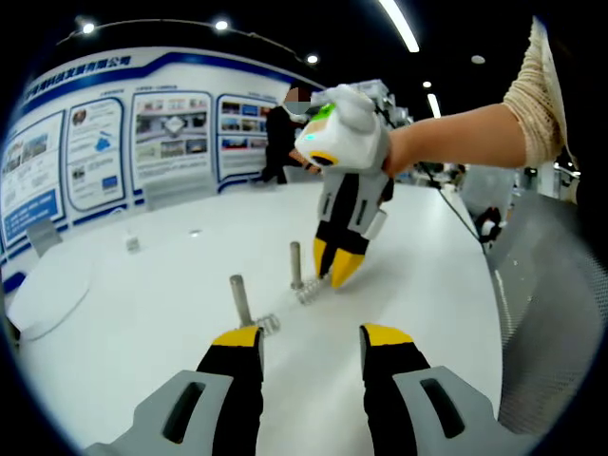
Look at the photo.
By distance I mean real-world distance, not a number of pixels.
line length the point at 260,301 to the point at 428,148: 26.3 centimetres
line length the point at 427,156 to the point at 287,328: 24.5 centimetres
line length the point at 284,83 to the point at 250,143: 116.3 centimetres
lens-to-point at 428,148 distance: 18.9 centimetres
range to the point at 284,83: 236.0 centimetres
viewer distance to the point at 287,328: 17.7 centimetres
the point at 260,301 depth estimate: 21.5 centimetres
